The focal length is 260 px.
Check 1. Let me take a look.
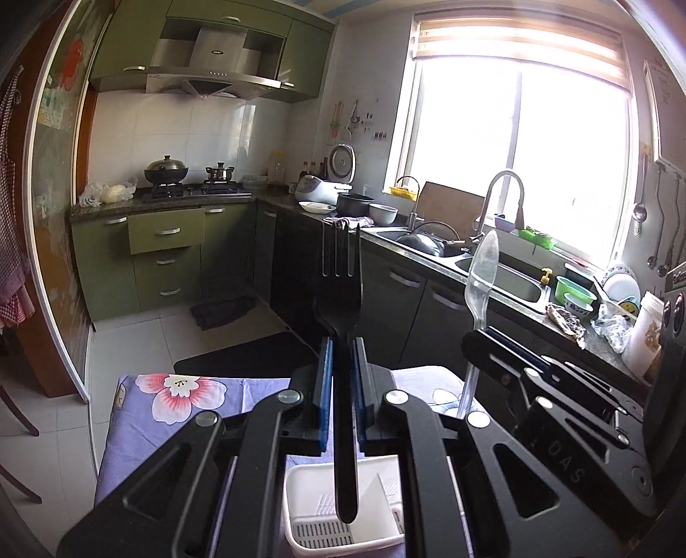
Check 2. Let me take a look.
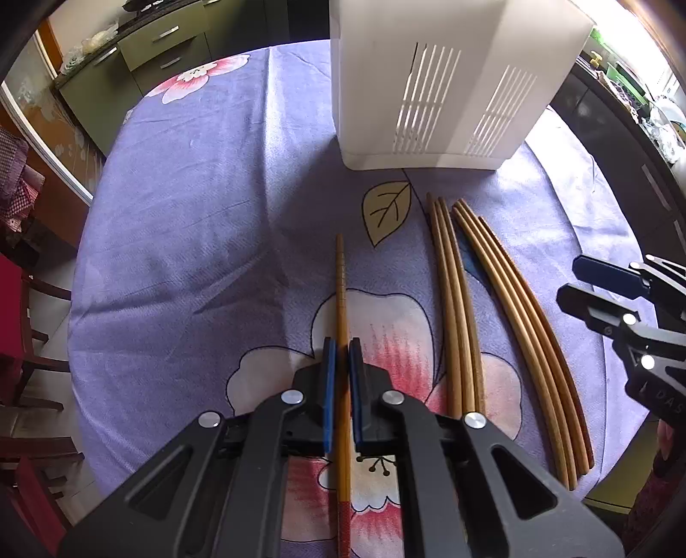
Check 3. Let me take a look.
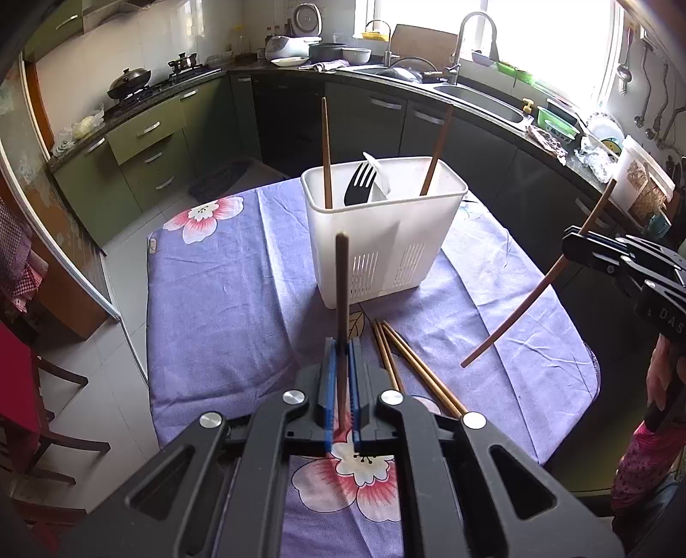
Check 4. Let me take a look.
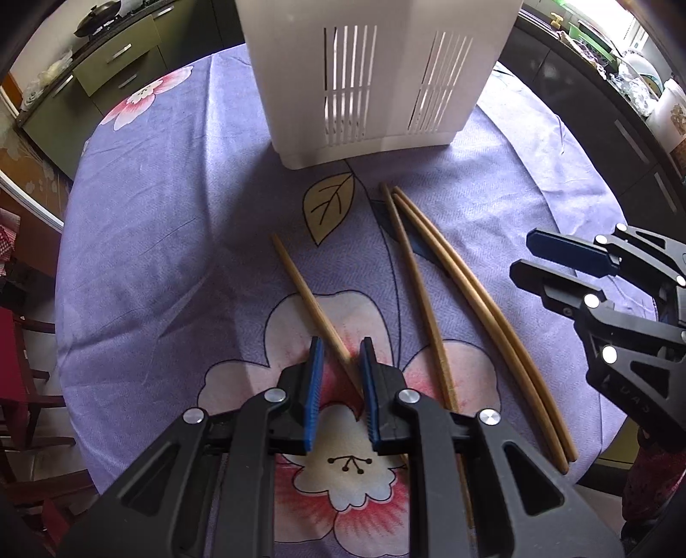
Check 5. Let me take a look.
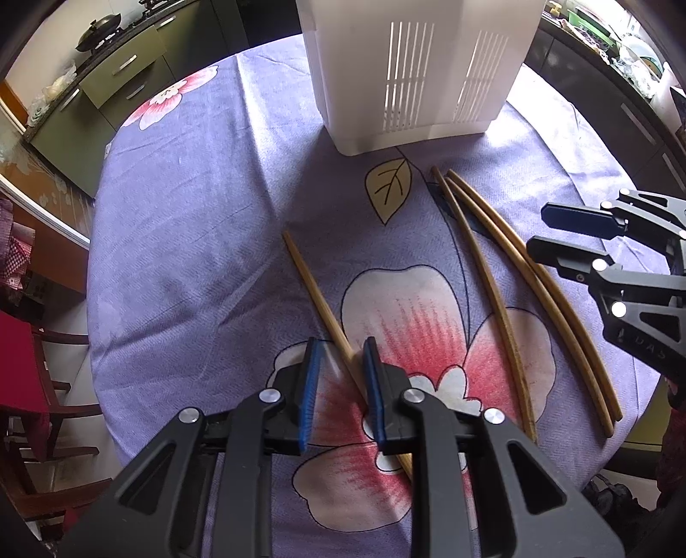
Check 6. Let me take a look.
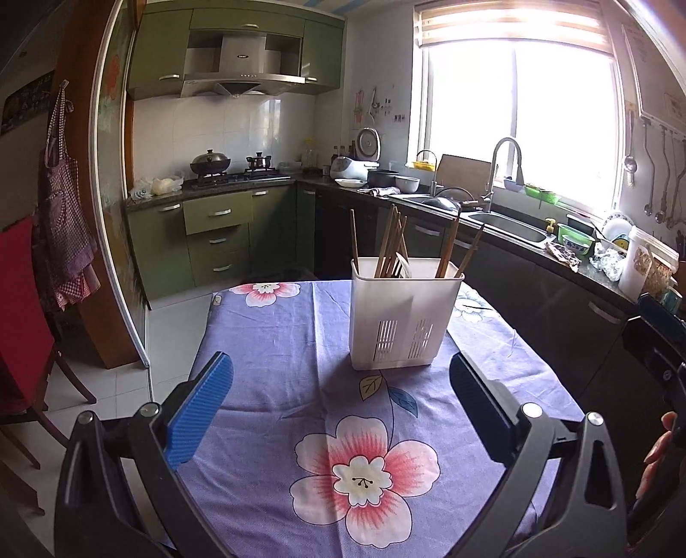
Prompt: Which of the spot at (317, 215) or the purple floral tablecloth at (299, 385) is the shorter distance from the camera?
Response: The purple floral tablecloth at (299, 385)

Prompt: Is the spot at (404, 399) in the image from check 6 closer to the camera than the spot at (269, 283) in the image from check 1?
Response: Yes

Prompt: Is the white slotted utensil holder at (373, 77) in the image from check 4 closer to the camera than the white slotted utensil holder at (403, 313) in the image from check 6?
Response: Yes

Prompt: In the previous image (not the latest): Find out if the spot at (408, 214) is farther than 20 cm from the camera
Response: No

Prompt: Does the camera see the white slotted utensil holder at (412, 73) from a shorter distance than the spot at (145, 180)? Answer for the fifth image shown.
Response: Yes

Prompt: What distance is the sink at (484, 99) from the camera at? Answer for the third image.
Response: 84 cm

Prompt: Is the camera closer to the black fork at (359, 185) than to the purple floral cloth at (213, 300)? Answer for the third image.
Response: Yes

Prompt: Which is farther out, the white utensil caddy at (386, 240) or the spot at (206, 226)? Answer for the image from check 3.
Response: The spot at (206, 226)

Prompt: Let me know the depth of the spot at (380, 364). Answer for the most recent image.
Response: 38 cm

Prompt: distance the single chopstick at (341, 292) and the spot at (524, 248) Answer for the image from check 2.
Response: 13 cm

